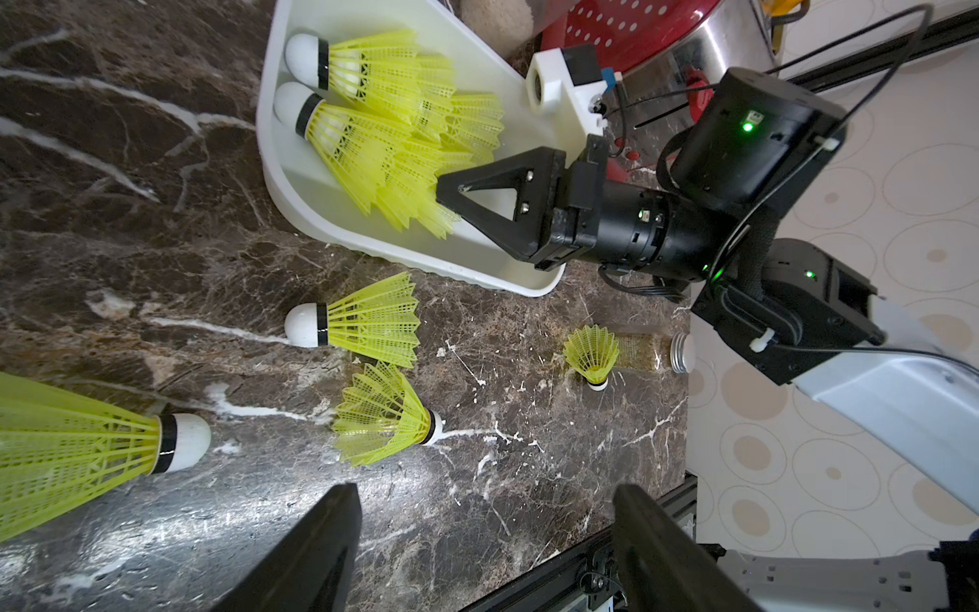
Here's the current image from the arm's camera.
If you want to line up with the shuttlecock @ (83, 434), is it a left or a right move?
=> Left.
side-to-side offset of the white storage box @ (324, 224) from fingertips
Answer in cm.
=> 8.3 cm left.
What depth would a depth sensor at the camera report for the shuttlecock @ (83, 434), in cm?
=> 13.9 cm.
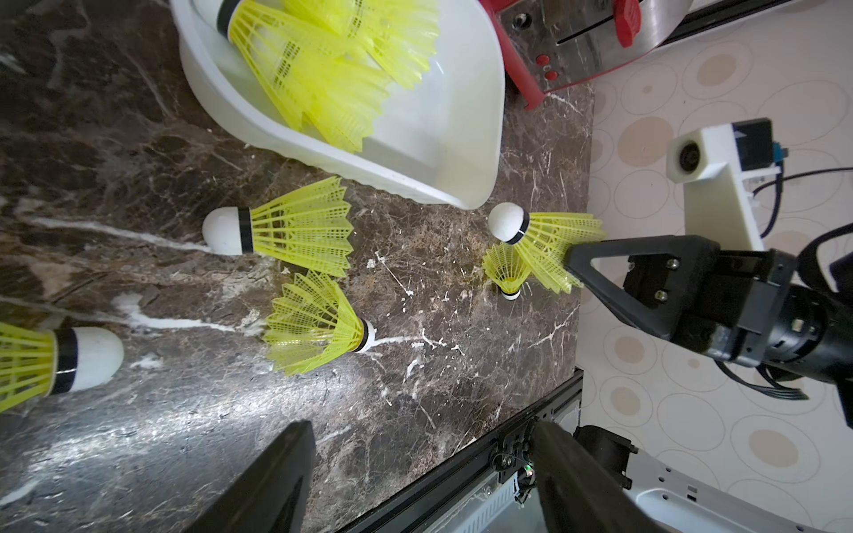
If you want to line up with the neon yellow-green plastic shuttlecock @ (315, 326), is it a left or a right move?
=> Left.
What depth would a depth sensor at the camera report for the neon yellow-green plastic shuttlecock @ (315, 326), in cm?
=> 23.0 cm.
